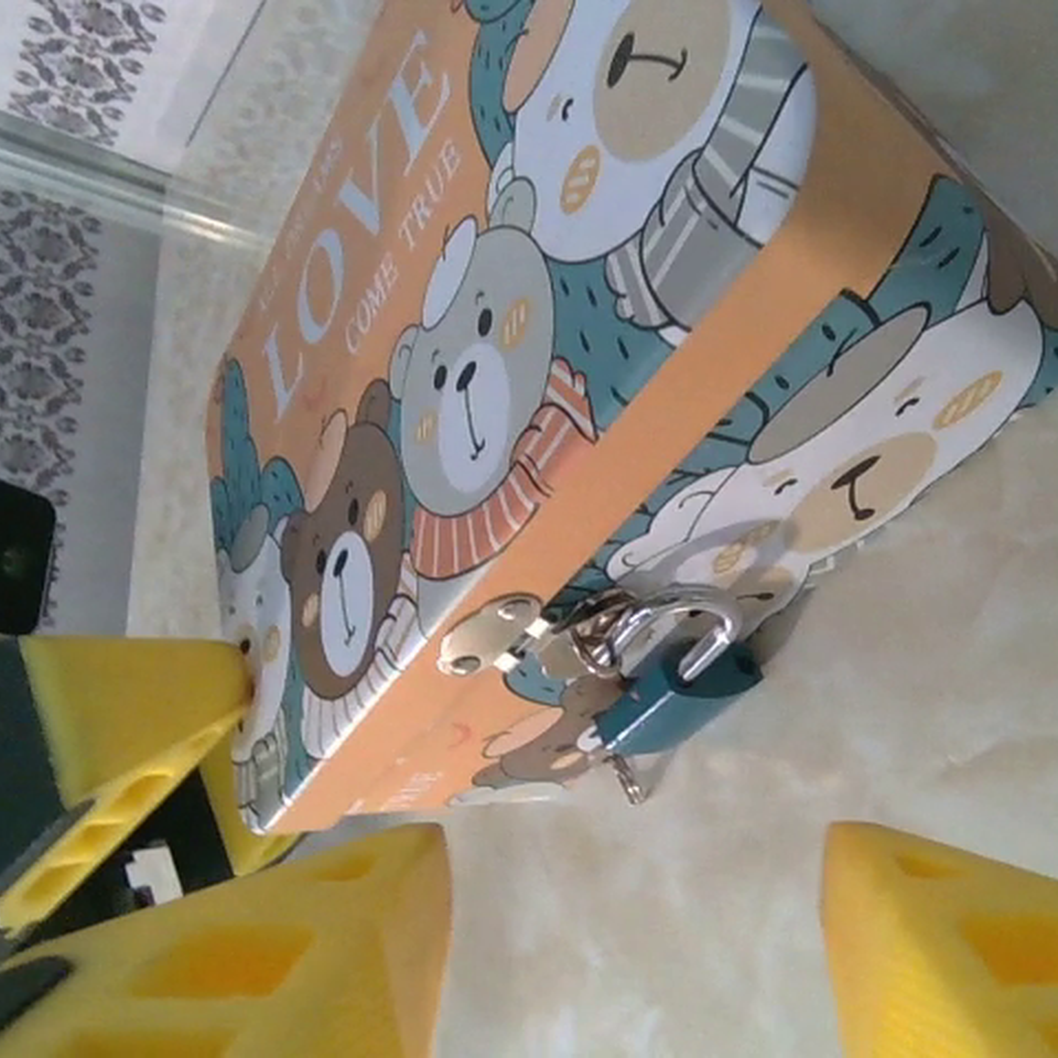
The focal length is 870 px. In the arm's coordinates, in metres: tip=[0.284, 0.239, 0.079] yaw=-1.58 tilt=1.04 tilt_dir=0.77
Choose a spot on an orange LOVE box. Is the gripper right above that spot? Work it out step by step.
Orange LOVE box: pixel (587, 267)
Spot straight below the gripper: (970, 819)
Error right in the picture ≈ -0.004 m
Error up in the picture ≈ 0.070 m
Picture right, in the arm's axes = (cos(yaw), sin(yaw)) = (cos(-1.58), sin(-1.58)) = (-0.009, -1.000)
Picture up, in the arm's axes = (-sin(yaw), cos(yaw)) = (1.000, -0.009)
Move = error right * picture right + error up * picture up = -0.004 * (-0.009, -1.000) + 0.070 * (1.000, -0.009) = (0.070, 0.003) m
New position = tip + move = (0.284, 0.239) + (0.070, 0.003) = (0.354, 0.242) m
Length of the move = sqrt(0.070^2 + 0.003^2) = 0.070 m
Lined up (within 0.02 m)? 0.070 >= 0.02, so no
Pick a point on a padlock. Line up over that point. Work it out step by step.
Padlock: pixel (668, 697)
Spot straight below the gripper: (970, 819)
Error right in the picture ≈ -0.044 m
Error up in the picture ≈ 0.020 m
Picture right, in the arm's axes = (cos(yaw), sin(yaw)) = (cos(-1.58), sin(-1.58)) = (-0.009, -1.000)
Picture up, in the arm's axes = (-sin(yaw), cos(yaw)) = (1.000, -0.009)
Move = error right * picture right + error up * picture up = -0.044 * (-0.009, -1.000) + 0.020 * (1.000, -0.009) = (0.020, 0.044) m
New position = tip + move = (0.284, 0.239) + (0.020, 0.044) = (0.304, 0.283) m
Length of the move = sqrt(0.020^2 + 0.044^2) = 0.048 m
Lined up already (within 0.02 m)? 0.048 >= 0.02, so no
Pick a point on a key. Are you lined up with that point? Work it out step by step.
Key: pixel (627, 774)
Spot straight below the gripper: (970, 819)
Error right in the picture ≈ -0.082 m
Error up in the picture ≈ 0.004 m
Picture right, in the arm's axes = (cos(yaw), sin(yaw)) = (cos(-1.58), sin(-1.58)) = (-0.009, -1.000)
Picture up, in the arm's axes = (-sin(yaw), cos(yaw)) = (1.000, -0.009)
Move = error right * picture right + error up * picture up = -0.082 * (-0.009, -1.000) + 0.004 * (1.000, -0.009) = (0.005, 0.082) m
New position = tip + move = (0.284, 0.239) + (0.005, 0.082) = (0.289, 0.321) m
Length of the move = sqrt(0.005^2 + 0.082^2) = 0.082 m
Lined up (within 0.02 m)? 0.082 >= 0.02, so no
